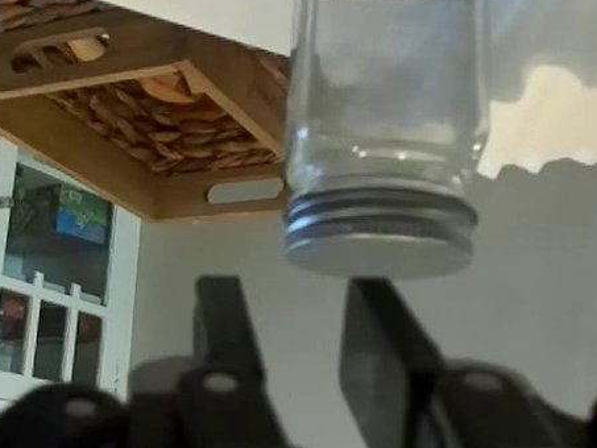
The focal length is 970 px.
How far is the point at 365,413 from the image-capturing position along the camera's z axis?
159 millimetres

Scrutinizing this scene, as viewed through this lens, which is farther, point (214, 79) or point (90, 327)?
point (90, 327)

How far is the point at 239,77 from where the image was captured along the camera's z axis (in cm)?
63.9

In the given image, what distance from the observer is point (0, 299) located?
6.833ft

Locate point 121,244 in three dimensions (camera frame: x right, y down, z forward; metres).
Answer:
(-0.460, 0.054, 2.483)

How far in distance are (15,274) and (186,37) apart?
1.675 meters

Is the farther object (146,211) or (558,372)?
(558,372)

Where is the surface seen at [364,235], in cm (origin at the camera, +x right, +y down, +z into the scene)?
(1.3, 0.2, 20.9)

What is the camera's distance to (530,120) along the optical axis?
292 millimetres

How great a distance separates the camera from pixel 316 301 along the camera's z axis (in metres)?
2.182

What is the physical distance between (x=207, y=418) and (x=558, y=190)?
1837mm

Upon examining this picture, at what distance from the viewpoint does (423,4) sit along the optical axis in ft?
0.766

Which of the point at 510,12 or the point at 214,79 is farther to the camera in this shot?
the point at 214,79

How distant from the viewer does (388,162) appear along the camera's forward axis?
0.214 meters

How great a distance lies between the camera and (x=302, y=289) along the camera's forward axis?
221.2 cm

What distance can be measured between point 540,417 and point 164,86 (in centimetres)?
65.0

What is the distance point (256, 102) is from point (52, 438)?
1.857 ft
